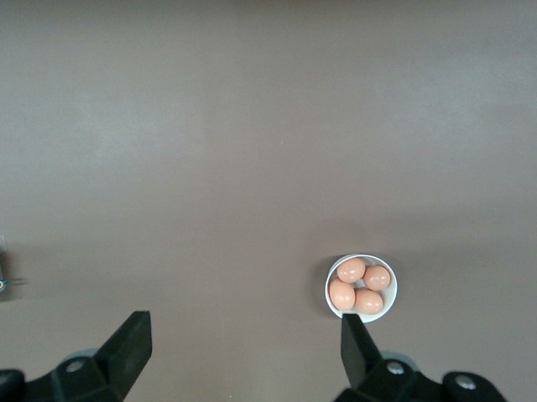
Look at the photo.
* **sideways alignment to the egg at x=341, y=292:** Right: 13.0 cm.
* **gripper lateral delta to the bowl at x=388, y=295:** Right: 20.8 cm.
* **the bowl along-axis offset from the gripper tips:** 35.0 cm.
